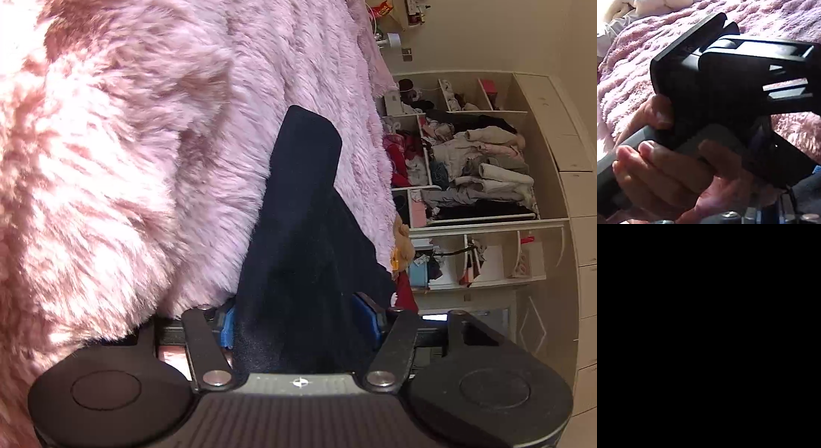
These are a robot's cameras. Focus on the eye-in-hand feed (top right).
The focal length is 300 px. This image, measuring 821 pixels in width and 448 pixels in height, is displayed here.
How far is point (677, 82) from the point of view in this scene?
0.209m

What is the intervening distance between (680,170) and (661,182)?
1.6 centimetres

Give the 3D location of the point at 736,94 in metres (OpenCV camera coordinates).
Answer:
(0.016, -0.011, 0.182)

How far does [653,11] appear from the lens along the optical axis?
1.305 m

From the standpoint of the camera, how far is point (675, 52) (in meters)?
0.213

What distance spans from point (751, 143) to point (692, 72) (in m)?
0.062

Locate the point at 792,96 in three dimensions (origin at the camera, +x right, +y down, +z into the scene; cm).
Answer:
(4.5, -0.9, 16.1)

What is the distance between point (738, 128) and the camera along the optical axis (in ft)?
0.661

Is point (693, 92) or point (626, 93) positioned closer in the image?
point (693, 92)

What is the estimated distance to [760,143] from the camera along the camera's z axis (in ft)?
0.695

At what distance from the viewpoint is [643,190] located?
0.664ft

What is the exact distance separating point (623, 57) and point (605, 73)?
8.7 cm

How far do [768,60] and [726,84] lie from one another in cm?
3.6

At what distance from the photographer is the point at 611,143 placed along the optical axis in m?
0.574

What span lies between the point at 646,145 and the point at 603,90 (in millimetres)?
589

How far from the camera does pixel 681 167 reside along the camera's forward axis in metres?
0.198

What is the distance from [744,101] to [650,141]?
0.236 ft

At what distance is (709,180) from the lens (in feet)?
0.661

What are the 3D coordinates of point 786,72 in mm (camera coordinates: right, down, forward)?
(39, -20, 151)
